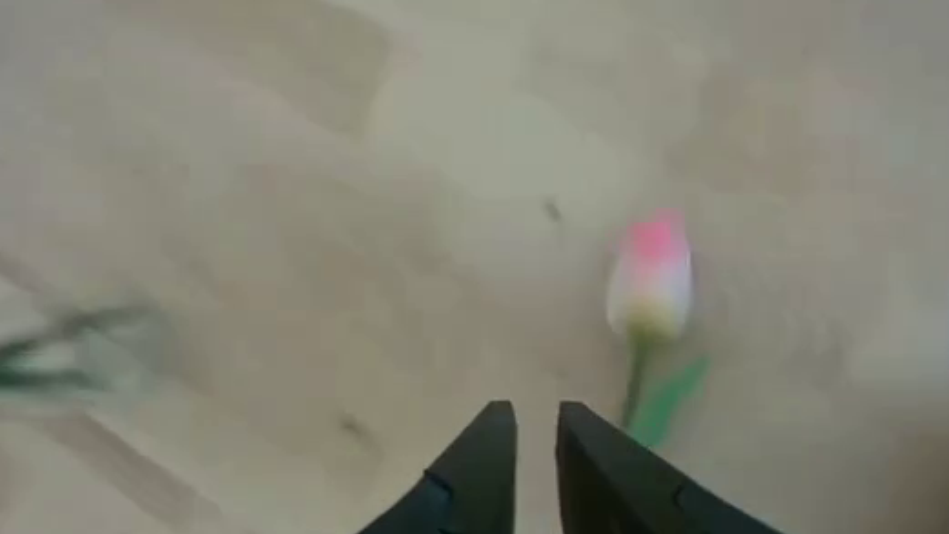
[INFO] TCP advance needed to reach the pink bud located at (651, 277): 0.125 metres
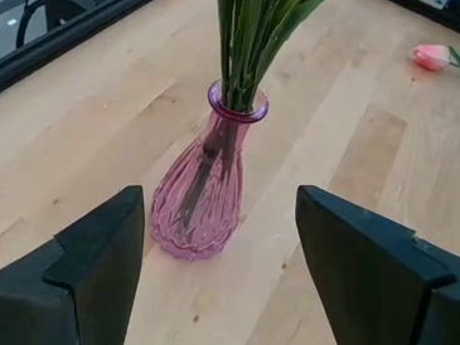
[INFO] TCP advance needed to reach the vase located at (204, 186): 0.153 metres
